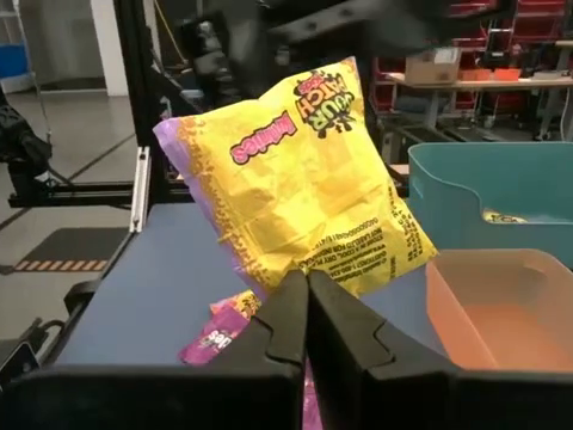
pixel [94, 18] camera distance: 487 centimetres
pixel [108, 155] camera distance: 353 centimetres
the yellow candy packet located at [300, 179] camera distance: 12 centimetres
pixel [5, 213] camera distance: 256 centimetres
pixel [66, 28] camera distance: 481 centimetres
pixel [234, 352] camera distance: 6 centimetres
